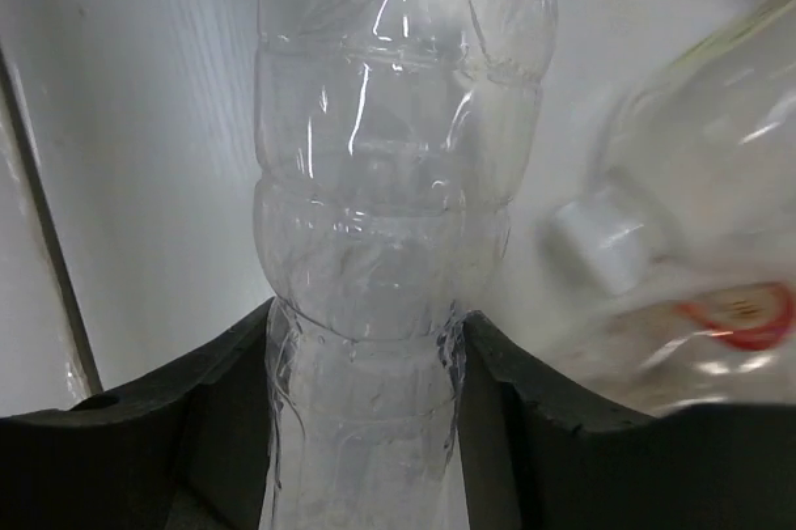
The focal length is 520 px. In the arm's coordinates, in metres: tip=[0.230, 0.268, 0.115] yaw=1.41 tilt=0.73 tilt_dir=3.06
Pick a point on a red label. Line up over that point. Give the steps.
Red label: pixel (691, 313)
Going straight down, the gripper lands at: (369, 307)
Error right in the picture ≈ 0.121 m
Error up in the picture ≈ -0.017 m
Picture right, in the arm's axes = (cos(yaw), sin(yaw)) = (cos(1.41), sin(1.41)) = (0.160, 0.987)
Picture up, in the arm's axes = (-sin(yaw), cos(yaw)) = (-0.987, 0.160)
Move = error right · picture right + error up · picture up = 0.121 · (0.160, 0.987) + (-0.017) · (-0.987, 0.160) = (0.036, 0.117) m
Goal = tip + move = (0.230, 0.268) + (0.036, 0.117) = (0.266, 0.385) m
Distance to move = √(0.036² + 0.117²) = 0.122 m
Already lined up (within 0.02 m)? 0.122 ≥ 0.02, so no
